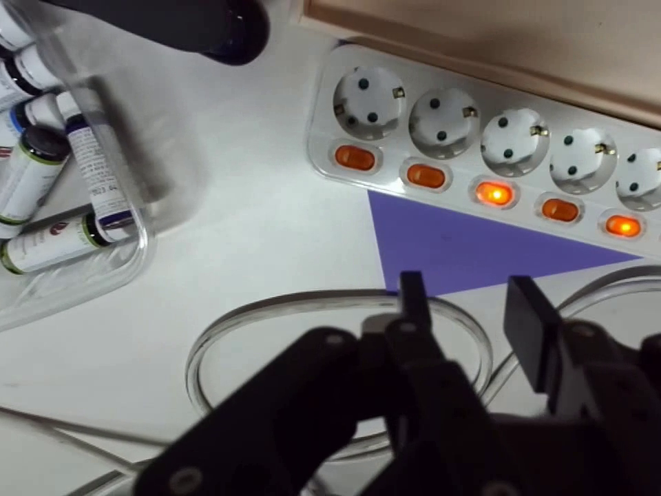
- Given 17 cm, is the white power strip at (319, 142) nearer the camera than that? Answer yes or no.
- no
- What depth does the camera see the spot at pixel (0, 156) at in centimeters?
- 30.8 cm
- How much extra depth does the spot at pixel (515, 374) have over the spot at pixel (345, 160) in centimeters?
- 9.1 cm
